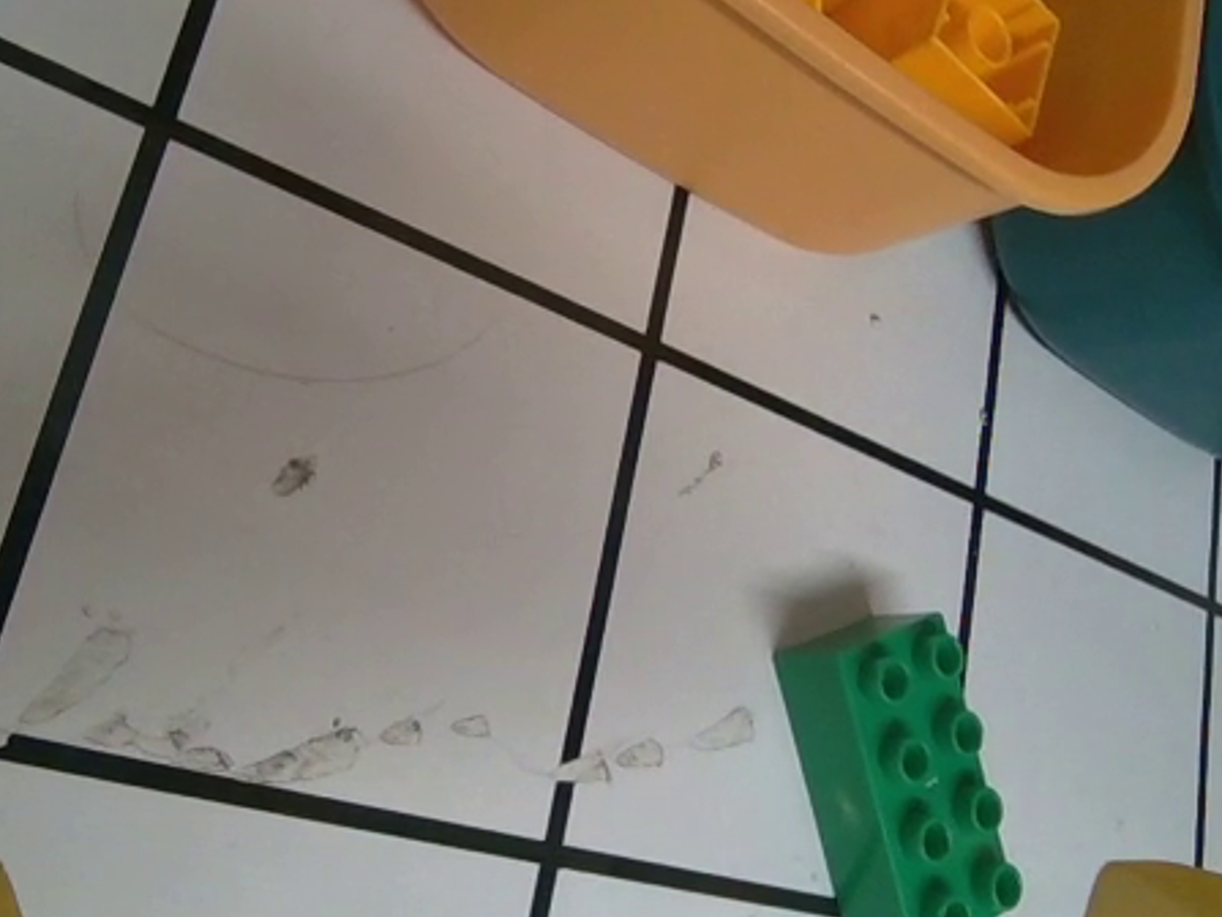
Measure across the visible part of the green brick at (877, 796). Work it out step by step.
Physical size ≈ 3.5 cm
Edges: (814, 813), (983, 768)
Apparent size = √((983 − 814)² + (813 − 768)²) = 175 px
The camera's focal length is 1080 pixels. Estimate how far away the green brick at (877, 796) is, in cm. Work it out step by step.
Depth = focal length × physical size ÷ apparent size = 1080 × 3.5 ÷ 175 = 21.6 cm
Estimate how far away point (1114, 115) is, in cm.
21.1
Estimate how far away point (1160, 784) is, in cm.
28.3
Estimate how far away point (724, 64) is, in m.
0.17
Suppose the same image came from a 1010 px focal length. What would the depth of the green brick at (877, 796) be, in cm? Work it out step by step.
Depth = focal length × physical size ÷ apparent size = 1010 × 3.5 ÷ 175 = 20.2 cm
